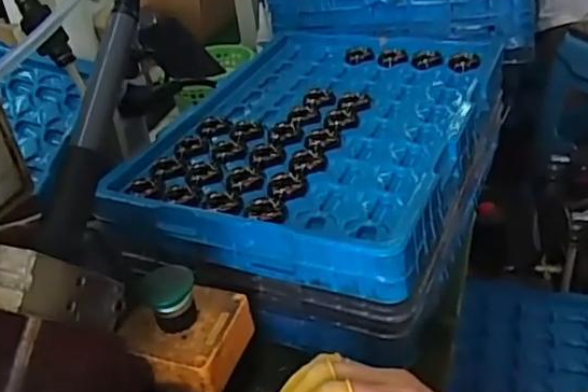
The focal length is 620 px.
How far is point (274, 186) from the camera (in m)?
0.57
